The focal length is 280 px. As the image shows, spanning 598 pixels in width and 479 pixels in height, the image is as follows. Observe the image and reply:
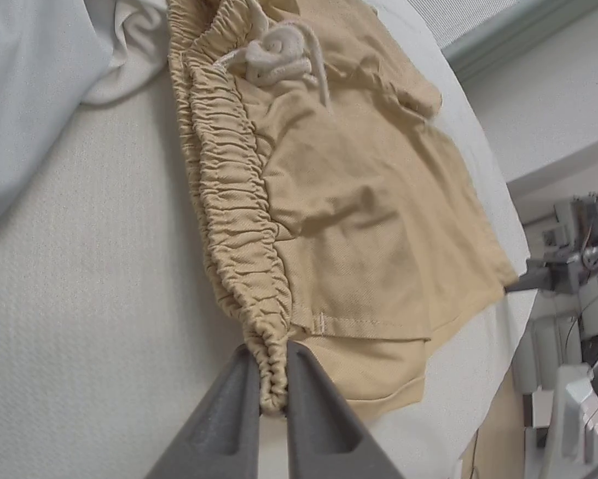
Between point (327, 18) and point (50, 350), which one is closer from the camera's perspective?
point (50, 350)

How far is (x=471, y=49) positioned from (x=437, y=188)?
177.5 cm

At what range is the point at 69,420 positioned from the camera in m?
0.06

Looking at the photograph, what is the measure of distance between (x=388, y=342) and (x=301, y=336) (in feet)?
0.16

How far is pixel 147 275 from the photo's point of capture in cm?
9.3

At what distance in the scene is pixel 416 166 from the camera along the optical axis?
0.28m

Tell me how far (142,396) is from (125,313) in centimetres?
2.9

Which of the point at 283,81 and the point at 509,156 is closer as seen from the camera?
the point at 283,81

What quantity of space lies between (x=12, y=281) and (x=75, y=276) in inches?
0.83

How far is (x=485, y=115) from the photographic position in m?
1.65

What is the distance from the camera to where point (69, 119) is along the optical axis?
3.28 inches

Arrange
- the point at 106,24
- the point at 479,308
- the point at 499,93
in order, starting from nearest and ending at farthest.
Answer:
the point at 106,24
the point at 479,308
the point at 499,93

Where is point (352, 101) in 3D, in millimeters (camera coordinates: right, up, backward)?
(48, 116, -223)

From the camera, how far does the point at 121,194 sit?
94 millimetres

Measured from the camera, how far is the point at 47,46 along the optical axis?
0.213 feet

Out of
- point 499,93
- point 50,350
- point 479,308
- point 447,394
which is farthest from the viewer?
point 499,93

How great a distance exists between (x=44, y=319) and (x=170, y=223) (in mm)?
57

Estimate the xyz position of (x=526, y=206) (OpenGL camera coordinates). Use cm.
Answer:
(189.2, 20.7, -201.3)

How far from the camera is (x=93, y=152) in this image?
0.09 m

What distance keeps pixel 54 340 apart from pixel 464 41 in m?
2.08

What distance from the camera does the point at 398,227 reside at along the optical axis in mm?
149

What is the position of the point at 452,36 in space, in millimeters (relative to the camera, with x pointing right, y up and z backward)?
(1004, 1215, -1388)

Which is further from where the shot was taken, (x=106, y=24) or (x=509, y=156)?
(x=509, y=156)
